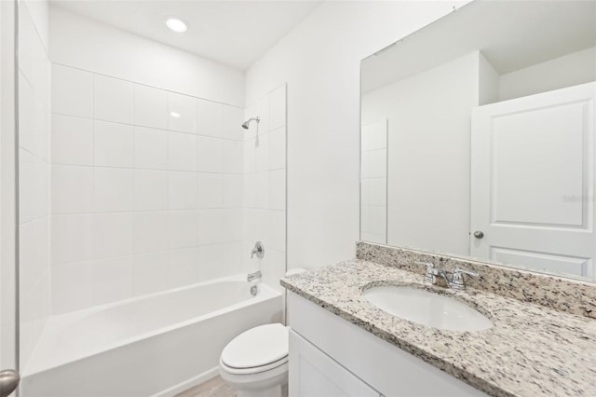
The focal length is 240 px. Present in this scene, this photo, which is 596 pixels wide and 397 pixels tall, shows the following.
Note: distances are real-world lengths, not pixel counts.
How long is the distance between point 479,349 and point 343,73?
1.43m

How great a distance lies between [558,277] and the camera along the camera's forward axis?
77 cm

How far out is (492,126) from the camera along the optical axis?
92 cm

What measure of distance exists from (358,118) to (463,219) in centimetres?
74

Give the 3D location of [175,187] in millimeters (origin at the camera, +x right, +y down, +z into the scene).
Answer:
(-1044, -91, 2070)

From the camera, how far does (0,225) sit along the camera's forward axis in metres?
0.76

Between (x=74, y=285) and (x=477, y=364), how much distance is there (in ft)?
7.42

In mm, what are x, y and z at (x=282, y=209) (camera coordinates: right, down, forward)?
(-124, 86, 1960)

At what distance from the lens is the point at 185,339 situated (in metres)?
1.53

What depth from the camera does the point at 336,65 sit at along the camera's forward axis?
1498mm

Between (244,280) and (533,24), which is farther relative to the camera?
(244,280)

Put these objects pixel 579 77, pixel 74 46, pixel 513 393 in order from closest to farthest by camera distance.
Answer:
pixel 513 393 → pixel 579 77 → pixel 74 46

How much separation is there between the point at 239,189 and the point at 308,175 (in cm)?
99

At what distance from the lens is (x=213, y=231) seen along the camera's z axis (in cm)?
227

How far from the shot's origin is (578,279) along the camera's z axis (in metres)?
0.75

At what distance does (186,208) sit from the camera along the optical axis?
6.97 ft

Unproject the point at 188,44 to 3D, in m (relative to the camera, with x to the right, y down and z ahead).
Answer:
(-0.90, -1.26, 1.99)

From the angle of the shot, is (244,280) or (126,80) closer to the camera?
(126,80)

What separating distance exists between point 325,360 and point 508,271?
2.32 feet

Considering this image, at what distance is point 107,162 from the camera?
5.86 ft

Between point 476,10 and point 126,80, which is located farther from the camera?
point 126,80

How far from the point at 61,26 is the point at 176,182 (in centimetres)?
123

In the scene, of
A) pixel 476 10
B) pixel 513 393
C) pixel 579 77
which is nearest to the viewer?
pixel 513 393
